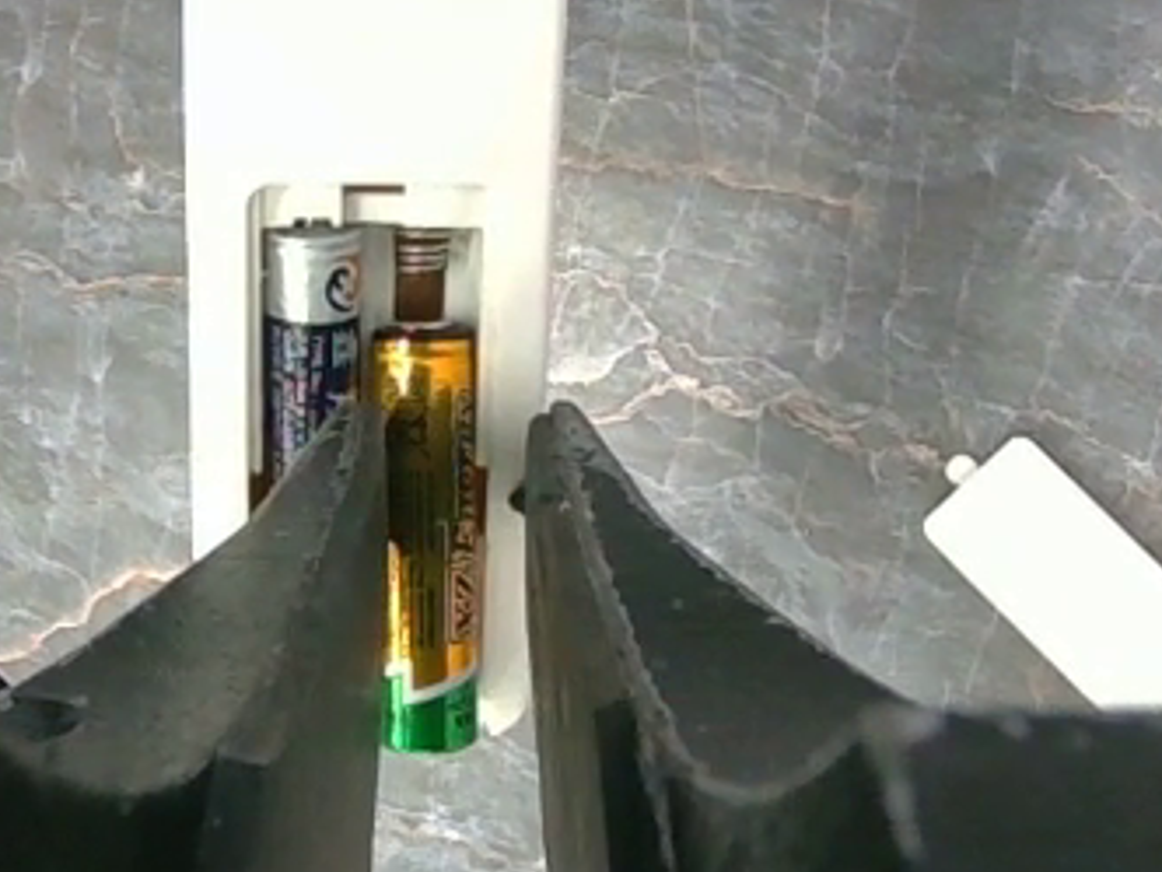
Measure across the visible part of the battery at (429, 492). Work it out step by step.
Real size: about 5.3 cm
Edges: (416, 235), (442, 749)
Size in the image = sqrt((442 - 416)^2 + (749 - 235)^2) = 515 px
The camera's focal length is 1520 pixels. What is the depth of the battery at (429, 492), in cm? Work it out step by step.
Distance = focal length * real size / size in the image = 1520 * 5.3 / 515 = 15.6 cm
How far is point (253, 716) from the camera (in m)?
0.075
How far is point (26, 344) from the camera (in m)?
0.322
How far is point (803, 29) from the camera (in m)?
0.267
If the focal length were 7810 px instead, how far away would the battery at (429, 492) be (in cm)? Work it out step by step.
Distance = focal length * real size / size in the image = 7810 * 5.3 / 515 = 80.4 cm
